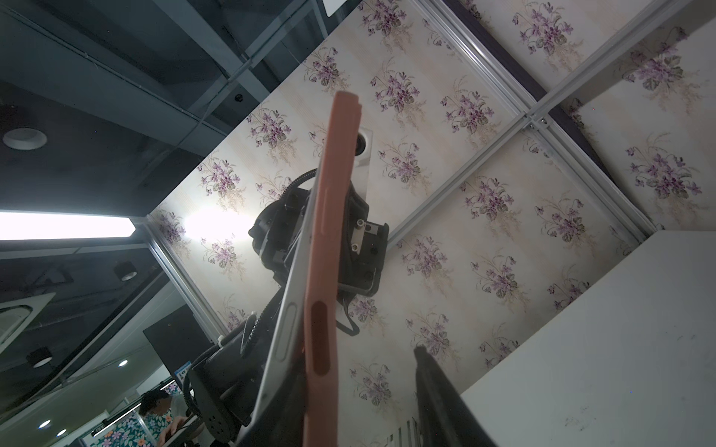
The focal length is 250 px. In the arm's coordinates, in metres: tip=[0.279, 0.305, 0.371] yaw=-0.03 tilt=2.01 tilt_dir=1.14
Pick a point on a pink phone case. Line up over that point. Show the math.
Pink phone case: at (329, 232)
Going straight down, the gripper lands: below the picture
Offset right in the picture: about 0.020 m
Offset up in the picture: about -0.008 m, ignoring height (the point only appears above the landing spot because of the viewpoint)
Picture right, in the arm's axes = (cos(yaw), sin(yaw)) = (cos(-0.03), sin(-0.03)) = (1.000, -0.030)
Picture up, in the arm's axes = (-sin(yaw), cos(yaw)) = (0.030, 1.000)
Move = offset right * picture right + offset up * picture up = 0.020 * (1.000, -0.030) + (-0.008) * (0.030, 1.000) = (0.020, -0.009) m
Target = tip + move = (0.279, 0.305) + (0.020, -0.009) = (0.299, 0.296) m
Distance to move = sqrt(0.020^2 + (-0.009)^2) = 0.022 m
Lined up to begin with (within 0.02 m)? 0.022 >= 0.02, so no
